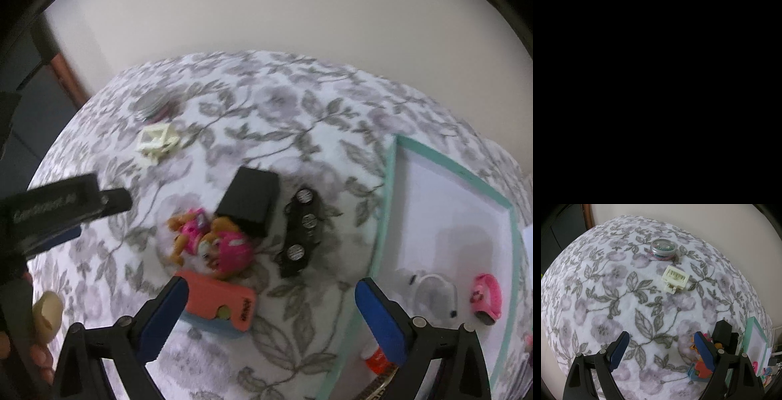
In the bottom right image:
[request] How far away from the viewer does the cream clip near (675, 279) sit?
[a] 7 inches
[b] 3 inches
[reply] a
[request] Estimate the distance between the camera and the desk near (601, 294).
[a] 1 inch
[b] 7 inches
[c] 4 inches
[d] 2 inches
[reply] b
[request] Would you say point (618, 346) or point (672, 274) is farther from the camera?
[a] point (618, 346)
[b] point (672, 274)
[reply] b
